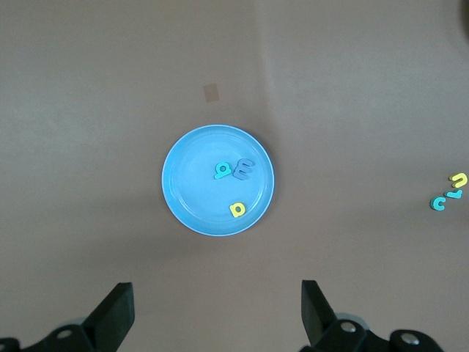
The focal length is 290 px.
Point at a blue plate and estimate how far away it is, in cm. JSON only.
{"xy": [204, 202], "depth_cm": 52.5}
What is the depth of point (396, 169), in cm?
51.5
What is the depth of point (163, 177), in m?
0.498
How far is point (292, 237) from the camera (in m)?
0.536
